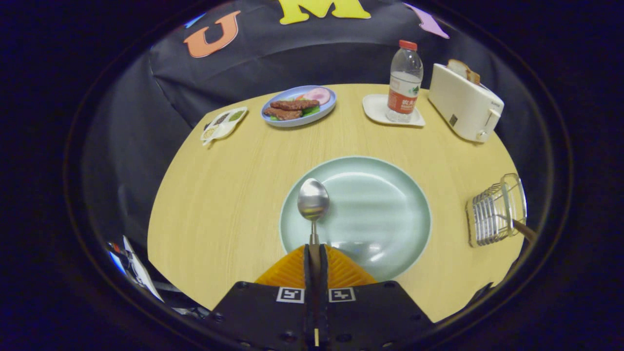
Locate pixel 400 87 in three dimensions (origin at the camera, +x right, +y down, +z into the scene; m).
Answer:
(0.157, -0.197, 0.212)

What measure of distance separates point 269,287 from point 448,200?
281 mm

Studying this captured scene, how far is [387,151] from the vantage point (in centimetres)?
27.0

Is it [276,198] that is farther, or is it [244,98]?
[244,98]

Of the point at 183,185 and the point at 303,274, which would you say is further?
the point at 183,185

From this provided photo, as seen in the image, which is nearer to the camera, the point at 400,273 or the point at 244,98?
the point at 400,273

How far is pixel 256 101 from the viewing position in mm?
502

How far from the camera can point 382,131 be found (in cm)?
30.2

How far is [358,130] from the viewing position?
1.030 feet

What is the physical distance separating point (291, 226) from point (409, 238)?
0.544 feet

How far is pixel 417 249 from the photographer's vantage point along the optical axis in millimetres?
153

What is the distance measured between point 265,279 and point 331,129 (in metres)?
0.327

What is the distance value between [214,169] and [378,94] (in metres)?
0.494

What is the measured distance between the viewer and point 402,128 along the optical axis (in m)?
0.297

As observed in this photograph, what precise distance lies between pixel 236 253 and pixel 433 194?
1.133 ft

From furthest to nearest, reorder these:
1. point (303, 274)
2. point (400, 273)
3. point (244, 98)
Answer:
point (244, 98)
point (400, 273)
point (303, 274)

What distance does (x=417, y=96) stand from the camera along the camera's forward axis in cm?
21.9

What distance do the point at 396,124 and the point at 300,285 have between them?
37.2 centimetres

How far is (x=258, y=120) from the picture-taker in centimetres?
41.2

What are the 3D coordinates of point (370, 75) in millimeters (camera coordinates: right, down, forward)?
(223, -490, 477)

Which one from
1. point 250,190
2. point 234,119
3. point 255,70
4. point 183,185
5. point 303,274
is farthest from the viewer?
point 255,70

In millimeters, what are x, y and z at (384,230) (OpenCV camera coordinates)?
(92, 81, 189)

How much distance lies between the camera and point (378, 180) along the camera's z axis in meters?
0.231
